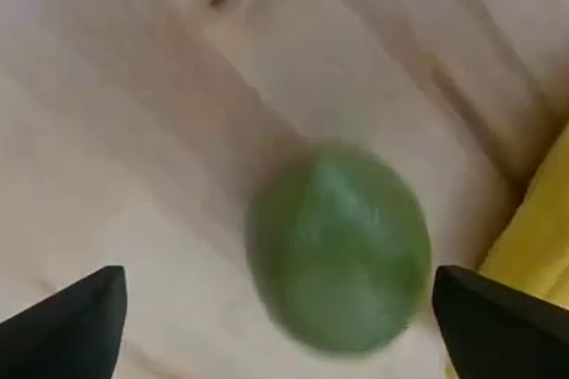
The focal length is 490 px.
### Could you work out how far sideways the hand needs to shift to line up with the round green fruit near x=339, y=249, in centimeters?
right 1.6 centimetres

